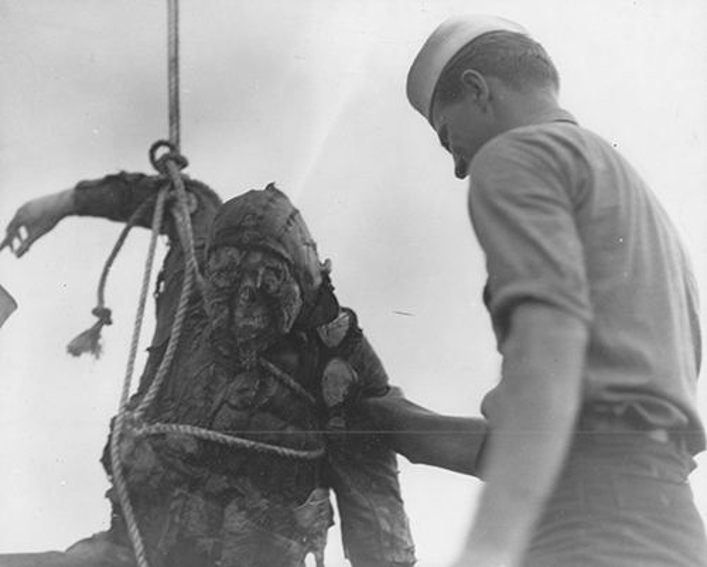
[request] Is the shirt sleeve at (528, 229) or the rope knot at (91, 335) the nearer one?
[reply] the shirt sleeve
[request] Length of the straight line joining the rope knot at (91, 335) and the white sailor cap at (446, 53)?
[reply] 78.3cm
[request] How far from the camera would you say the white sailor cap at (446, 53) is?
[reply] 305.7cm
